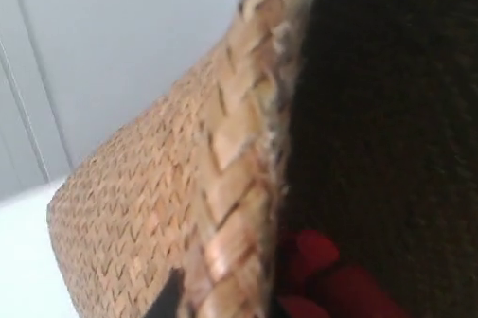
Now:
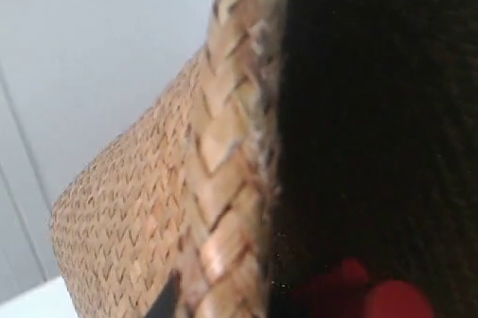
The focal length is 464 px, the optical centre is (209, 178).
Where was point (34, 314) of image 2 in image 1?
[40, 222]
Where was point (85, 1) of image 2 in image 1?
out of view
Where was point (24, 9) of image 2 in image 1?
out of view
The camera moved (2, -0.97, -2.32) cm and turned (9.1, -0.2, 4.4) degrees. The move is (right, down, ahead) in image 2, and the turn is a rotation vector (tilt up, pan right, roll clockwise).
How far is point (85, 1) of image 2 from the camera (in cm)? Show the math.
In image 1: out of view, so can't triangulate
Estimated depth ≈ 73.4 cm
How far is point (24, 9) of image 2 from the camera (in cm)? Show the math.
In image 1: out of view, so can't triangulate
Estimated depth ≈ 68.6 cm
